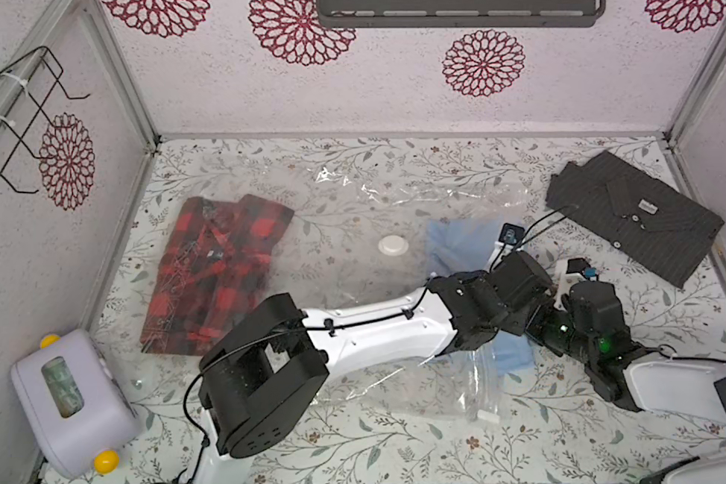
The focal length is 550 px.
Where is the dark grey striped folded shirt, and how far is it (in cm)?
(623, 204), 109.5 cm
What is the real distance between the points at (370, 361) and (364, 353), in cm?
2.4
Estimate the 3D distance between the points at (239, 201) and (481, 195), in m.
0.49
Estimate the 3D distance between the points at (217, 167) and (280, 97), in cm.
20.2
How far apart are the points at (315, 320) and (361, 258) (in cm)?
52.9
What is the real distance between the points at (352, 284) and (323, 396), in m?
0.21
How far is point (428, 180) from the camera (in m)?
1.17
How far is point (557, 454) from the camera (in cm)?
82.1
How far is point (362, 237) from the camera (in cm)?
106.7
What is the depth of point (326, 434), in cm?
84.0
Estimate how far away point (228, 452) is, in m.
0.48
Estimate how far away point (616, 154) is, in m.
1.21
